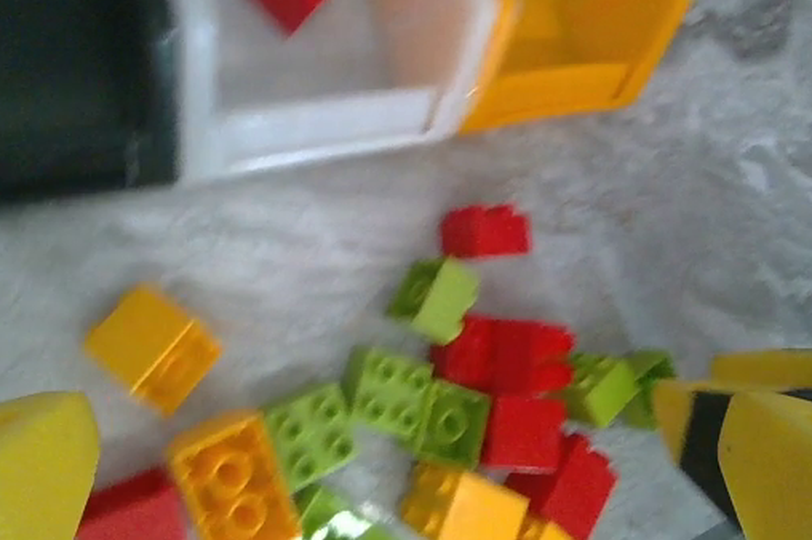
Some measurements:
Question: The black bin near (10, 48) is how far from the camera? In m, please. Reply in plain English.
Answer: Relative to the camera, the black bin near (10, 48) sits at a depth of 0.230m.

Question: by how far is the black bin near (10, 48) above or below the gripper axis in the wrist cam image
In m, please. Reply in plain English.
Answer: According to the wrist camera, the black bin near (10, 48) sits relative to the claw's center line at 0.021m up.

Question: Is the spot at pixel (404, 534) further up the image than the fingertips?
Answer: No.

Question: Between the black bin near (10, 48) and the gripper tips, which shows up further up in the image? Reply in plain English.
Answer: In the image, the black bin near (10, 48) appears further up.

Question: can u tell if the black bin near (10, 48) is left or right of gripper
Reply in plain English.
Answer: The black bin near (10, 48) lies to the gripper's left.

